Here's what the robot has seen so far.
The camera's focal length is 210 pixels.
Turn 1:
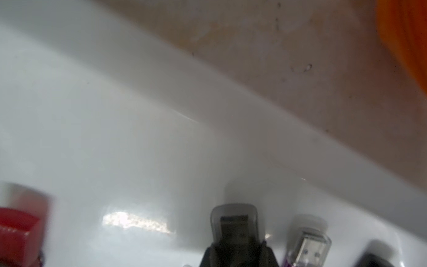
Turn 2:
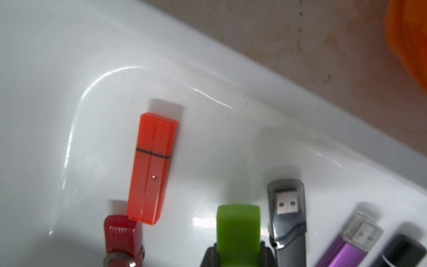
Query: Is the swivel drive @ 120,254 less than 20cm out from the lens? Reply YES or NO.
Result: YES
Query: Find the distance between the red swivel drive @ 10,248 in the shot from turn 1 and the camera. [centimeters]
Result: about 8.7cm
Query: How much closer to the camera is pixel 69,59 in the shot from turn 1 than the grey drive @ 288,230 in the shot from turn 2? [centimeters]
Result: 2.6cm
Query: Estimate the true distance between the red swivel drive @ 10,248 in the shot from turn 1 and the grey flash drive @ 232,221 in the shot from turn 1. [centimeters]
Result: about 8.8cm
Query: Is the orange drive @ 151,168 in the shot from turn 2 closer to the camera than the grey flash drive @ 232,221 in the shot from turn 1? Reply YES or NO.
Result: NO
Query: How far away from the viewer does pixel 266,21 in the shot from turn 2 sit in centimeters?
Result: about 9.8cm
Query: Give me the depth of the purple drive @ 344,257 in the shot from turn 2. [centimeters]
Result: about 11.1cm
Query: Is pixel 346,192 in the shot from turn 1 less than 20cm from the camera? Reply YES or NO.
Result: YES
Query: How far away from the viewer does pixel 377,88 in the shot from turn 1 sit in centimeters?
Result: about 8.5cm
